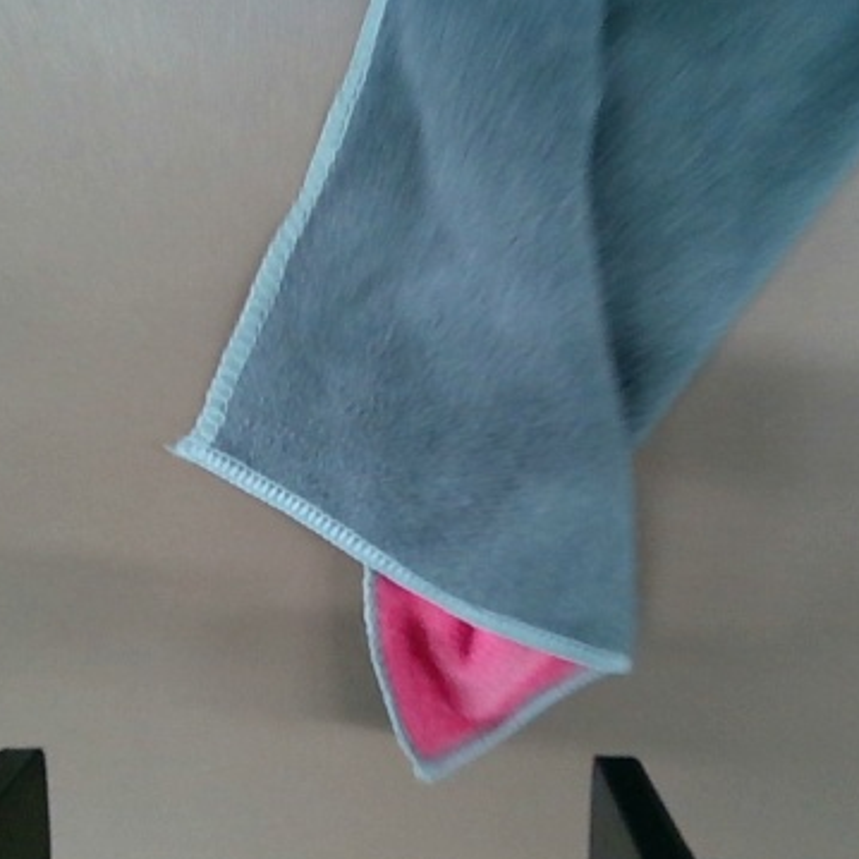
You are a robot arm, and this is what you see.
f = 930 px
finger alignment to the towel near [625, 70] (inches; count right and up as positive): [+2.6, +5.4]
